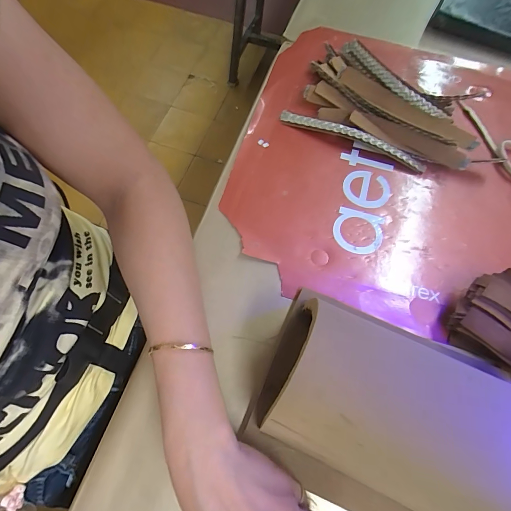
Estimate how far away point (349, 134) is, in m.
0.393
